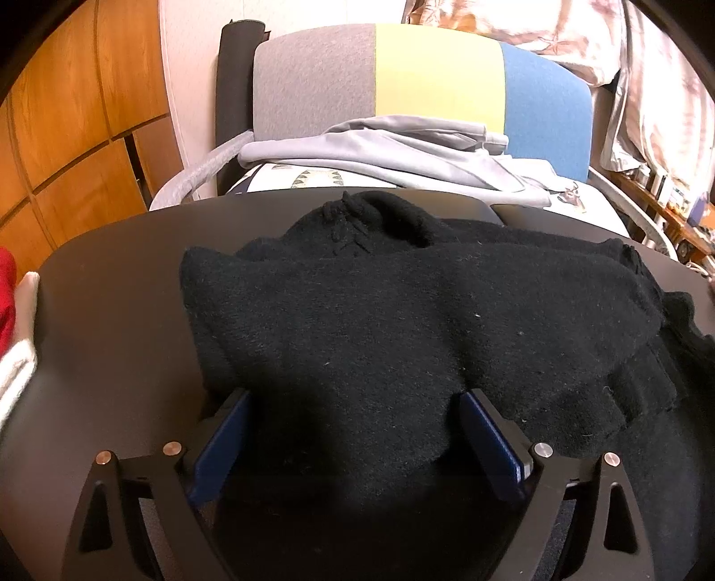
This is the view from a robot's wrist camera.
Is the point at (337, 156) farther from the camera than the point at (395, 314), or is it the other way around?
point at (337, 156)
Could you figure out which of the point at (494, 434) and the point at (474, 123) is farther away?
point at (474, 123)
How far apart, point to point, are the point at (351, 372) and the point at (337, 156) (millimeters)?
564
What distance is the point at (351, 372) from the camera at (millimeters)?
112
From the camera, how far is the point at (446, 135) (millimeters)?
553
Tell me how far it is between the point at (365, 174) and the point at (395, 314). Answer in millimeters.
492
Looking at this photo, what's the depth of the point at (365, 174) (millimeters)?
528
